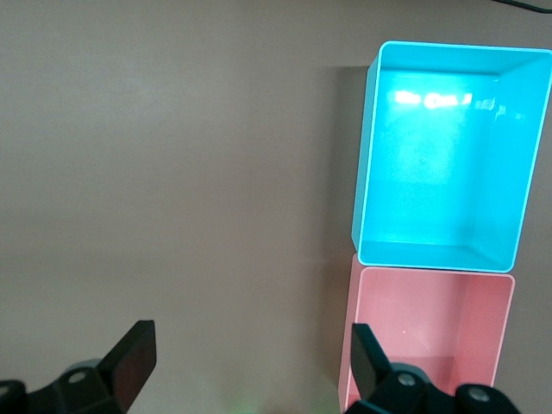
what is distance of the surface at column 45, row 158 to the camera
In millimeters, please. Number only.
583
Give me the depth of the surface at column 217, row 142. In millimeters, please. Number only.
574
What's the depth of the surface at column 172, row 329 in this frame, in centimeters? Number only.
64.4
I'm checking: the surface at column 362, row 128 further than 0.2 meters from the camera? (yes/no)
Yes
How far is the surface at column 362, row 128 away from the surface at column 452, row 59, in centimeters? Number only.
16.2
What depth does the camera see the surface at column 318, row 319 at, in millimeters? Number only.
636
